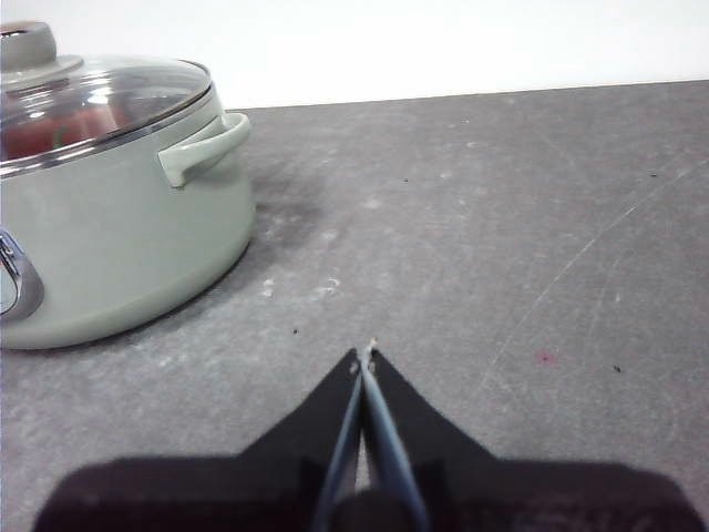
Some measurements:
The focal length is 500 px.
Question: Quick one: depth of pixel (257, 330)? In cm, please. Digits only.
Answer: 34.3

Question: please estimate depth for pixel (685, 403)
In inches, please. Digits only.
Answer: 9.8

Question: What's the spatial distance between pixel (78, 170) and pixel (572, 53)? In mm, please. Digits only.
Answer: 616

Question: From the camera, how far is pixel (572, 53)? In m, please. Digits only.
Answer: 0.659

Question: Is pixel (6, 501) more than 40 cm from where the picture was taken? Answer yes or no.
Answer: no

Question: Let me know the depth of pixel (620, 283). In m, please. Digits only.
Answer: 0.330

